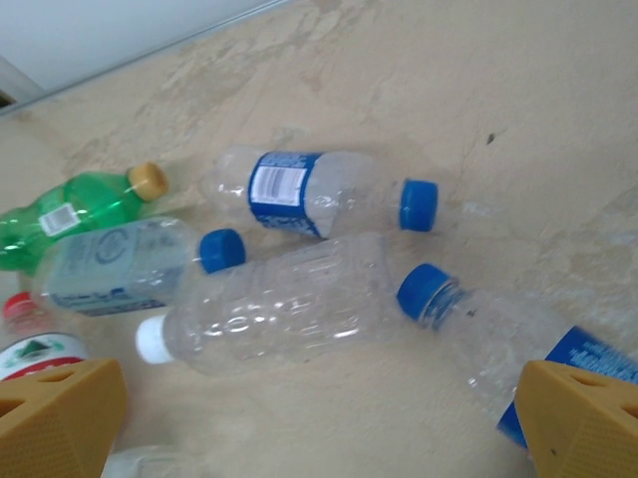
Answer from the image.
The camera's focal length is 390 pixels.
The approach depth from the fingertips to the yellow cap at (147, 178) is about 23cm.
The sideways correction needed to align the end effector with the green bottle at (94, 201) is 18cm left.
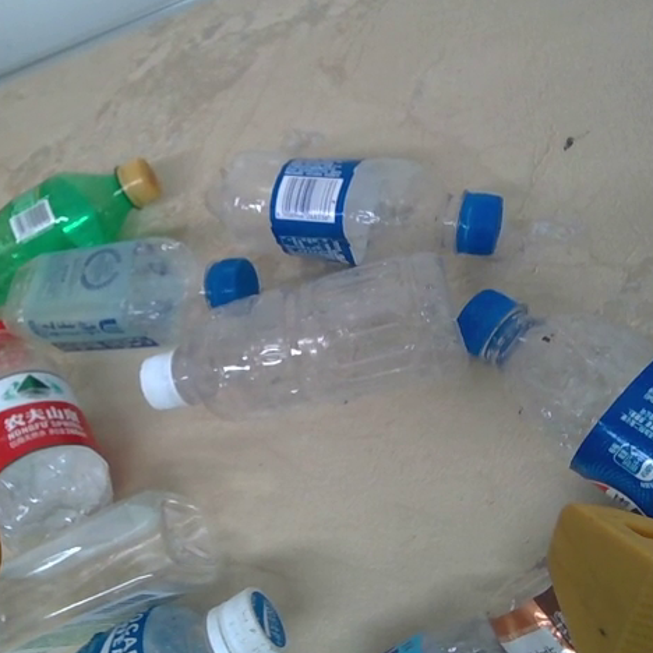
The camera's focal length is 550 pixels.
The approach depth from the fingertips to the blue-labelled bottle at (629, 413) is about 9cm.
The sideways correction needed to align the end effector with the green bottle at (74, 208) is 13cm left.
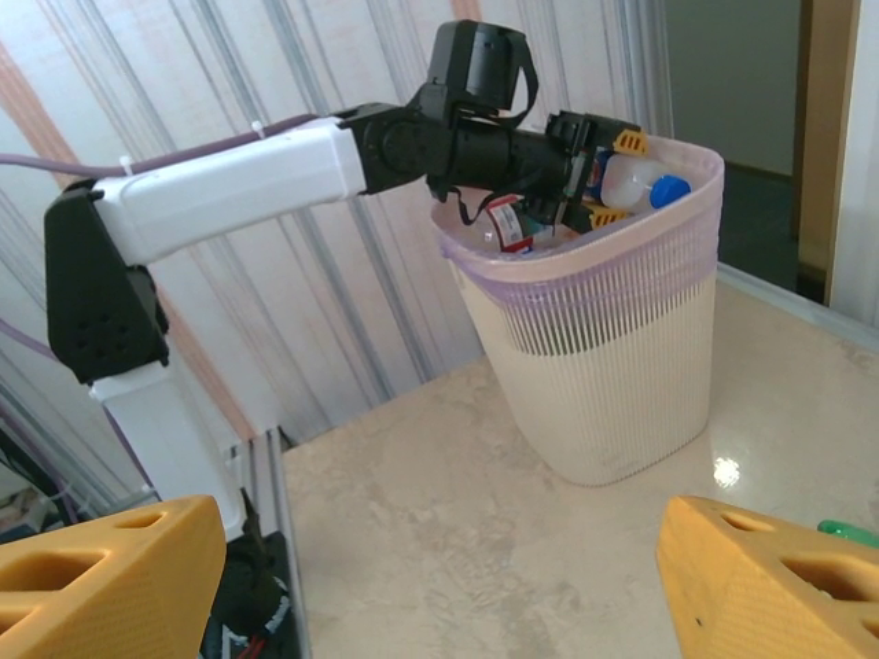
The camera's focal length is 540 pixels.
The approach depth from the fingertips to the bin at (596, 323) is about 34cm.
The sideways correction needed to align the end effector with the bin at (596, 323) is 13cm right.
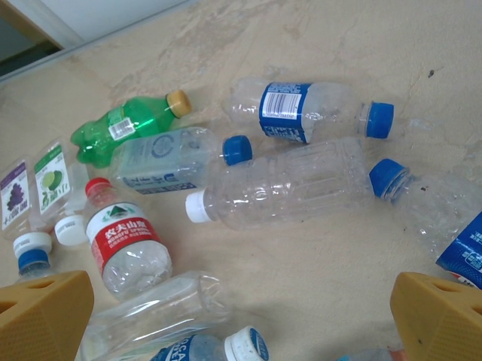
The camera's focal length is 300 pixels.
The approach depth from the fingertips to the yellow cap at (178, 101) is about 28cm.
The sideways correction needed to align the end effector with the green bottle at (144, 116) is 12cm left.
